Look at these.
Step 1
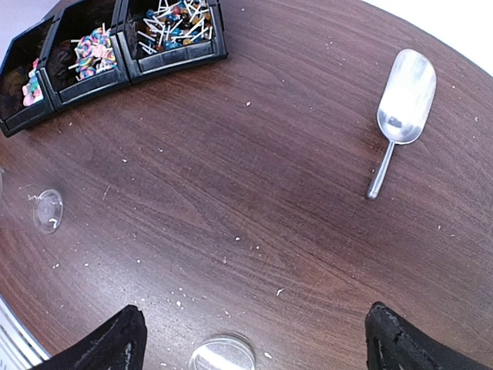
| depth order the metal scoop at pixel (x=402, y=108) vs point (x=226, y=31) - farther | point (x=226, y=31) |
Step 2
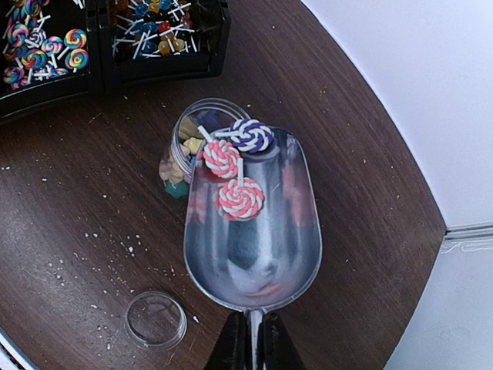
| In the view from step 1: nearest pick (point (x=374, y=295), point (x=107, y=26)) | point (x=374, y=295) |
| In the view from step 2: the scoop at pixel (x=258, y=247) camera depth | 11.3 cm |
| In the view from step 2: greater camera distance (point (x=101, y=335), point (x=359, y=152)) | point (x=359, y=152) |
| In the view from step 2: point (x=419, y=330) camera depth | 41.0 cm |
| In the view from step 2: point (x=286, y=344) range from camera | 6.8 cm |
